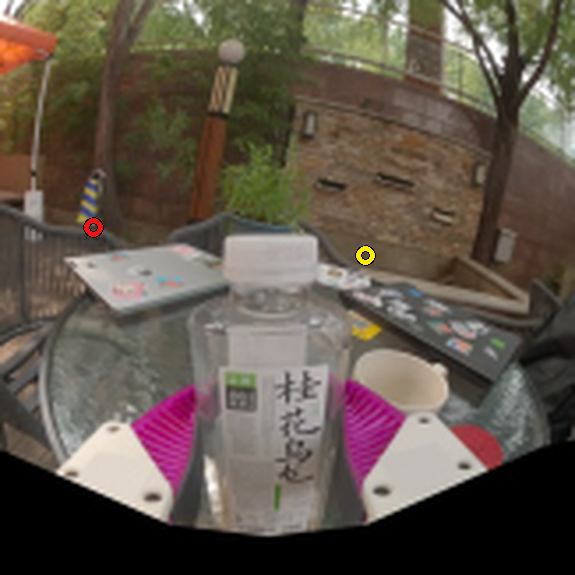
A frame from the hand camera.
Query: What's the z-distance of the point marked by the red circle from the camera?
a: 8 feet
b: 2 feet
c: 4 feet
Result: a
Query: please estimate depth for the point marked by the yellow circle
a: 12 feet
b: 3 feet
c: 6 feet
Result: a
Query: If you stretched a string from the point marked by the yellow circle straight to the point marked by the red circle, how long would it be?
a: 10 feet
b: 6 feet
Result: a
